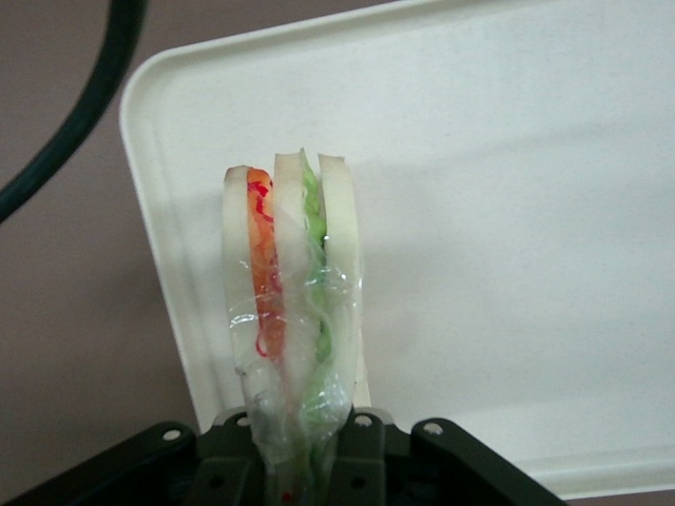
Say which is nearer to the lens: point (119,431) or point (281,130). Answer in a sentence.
Between point (119,431) and point (281,130), the one closer to the camera is point (281,130).
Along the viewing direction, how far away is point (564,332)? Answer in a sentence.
Along the camera's viewing axis, point (564,332) is 21.8 centimetres out.
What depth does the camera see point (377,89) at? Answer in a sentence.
Point (377,89) lies at roughly 19.9 centimetres from the camera.
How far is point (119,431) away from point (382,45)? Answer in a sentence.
The straight-line distance between point (119,431) and point (382,45) is 26.5 centimetres.
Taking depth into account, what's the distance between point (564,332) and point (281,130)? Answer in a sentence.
The distance of point (564,332) from point (281,130) is about 18.3 centimetres.
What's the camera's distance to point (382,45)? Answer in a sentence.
The z-distance from the camera to point (382,45) is 19.5 centimetres.
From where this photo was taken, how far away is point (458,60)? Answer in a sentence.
Point (458,60) appears at a camera distance of 19.5 centimetres.
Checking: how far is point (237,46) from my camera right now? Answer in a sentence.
The camera sees point (237,46) at a depth of 19.6 centimetres.
